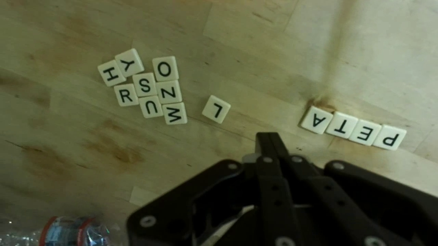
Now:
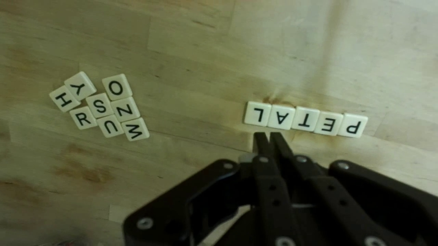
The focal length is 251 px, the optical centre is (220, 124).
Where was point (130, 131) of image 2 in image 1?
[169, 114]
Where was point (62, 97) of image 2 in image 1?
[110, 71]
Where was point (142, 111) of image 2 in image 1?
[184, 96]
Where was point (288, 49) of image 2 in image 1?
[342, 53]
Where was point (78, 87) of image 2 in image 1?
[127, 63]
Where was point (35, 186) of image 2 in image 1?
[63, 157]
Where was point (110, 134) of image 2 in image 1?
[149, 114]
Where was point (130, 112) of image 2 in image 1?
[173, 95]
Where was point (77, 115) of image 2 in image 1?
[121, 91]
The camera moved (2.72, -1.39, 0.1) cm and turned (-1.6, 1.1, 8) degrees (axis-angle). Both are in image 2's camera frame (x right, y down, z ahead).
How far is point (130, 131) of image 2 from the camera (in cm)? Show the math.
In image 1: (169, 114)
Lens distortion: small
With the camera's turn undone = (169, 114) rotated by (1.6, -1.1, -8) degrees = (163, 115)
Parallax in x = 163 - 130 = 33 px
Pixels from centre = 163 - 220 = -57 px
Depth = (focal length * move right - pixels from centre * move ahead) / parallax = (251 * 2.72 - (-57) * 0.1) / 33 = (682.72 - (-5.7)) / 33 = 688.42 / 33 = 20.9 cm
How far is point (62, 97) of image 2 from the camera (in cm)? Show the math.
In image 1: (110, 71)
Lens distortion: small
With the camera's turn undone = (110, 71) rotated by (1.6, -1.1, -8) degrees = (97, 80)
Parallax in x = 97 - 62 = 35 px
Pixels from centre = 97 - 220 = -123 px
Depth = (focal length * move right - pixels from centre * move ahead) / parallax = (251 * 2.72 - (-123) * 0.1) / 35 = (682.72 - (-12.3)) / 35 = 695.02 / 35 = 19.9 cm
